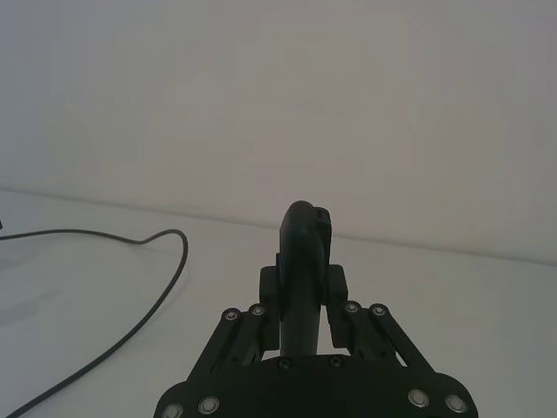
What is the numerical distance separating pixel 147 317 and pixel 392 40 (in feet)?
1.262

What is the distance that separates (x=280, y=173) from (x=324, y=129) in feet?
0.280

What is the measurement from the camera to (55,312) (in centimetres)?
38.1

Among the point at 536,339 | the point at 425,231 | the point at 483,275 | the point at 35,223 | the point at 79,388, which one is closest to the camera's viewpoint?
the point at 79,388

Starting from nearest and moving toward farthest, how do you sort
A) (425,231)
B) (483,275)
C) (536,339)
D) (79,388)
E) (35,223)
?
(79,388)
(536,339)
(483,275)
(425,231)
(35,223)

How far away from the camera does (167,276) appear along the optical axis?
432mm

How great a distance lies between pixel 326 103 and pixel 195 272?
9.98 inches

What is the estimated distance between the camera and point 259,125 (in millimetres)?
482

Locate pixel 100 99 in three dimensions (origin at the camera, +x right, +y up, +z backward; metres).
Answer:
(-0.251, 0.155, -0.528)

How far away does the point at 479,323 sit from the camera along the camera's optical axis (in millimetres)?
366

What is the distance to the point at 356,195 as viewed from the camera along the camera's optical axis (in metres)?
0.490

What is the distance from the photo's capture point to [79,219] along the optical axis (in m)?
0.548

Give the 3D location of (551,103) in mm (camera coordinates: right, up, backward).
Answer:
(289, 112, -384)

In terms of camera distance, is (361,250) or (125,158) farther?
(125,158)

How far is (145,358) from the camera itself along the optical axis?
0.333m

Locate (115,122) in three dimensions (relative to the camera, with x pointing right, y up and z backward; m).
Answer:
(-0.234, 0.125, -0.539)

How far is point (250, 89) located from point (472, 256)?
13.76 inches

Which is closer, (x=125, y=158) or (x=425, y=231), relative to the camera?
(x=425, y=231)

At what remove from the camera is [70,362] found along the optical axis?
0.329 metres

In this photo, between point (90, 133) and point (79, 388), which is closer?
point (79, 388)

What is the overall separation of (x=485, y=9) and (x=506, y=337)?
0.323m

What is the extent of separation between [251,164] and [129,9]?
0.243 metres

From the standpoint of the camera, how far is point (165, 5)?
445 mm
